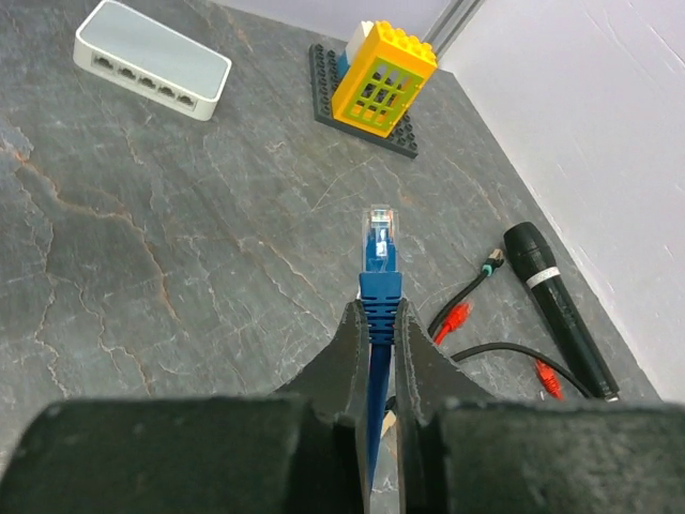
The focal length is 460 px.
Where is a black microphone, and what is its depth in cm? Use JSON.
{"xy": [529, 252], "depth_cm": 50.8}
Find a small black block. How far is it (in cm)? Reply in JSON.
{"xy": [399, 141], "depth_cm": 52.3}
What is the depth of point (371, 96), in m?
0.458
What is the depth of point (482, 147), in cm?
66.2
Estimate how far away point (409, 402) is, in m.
0.075
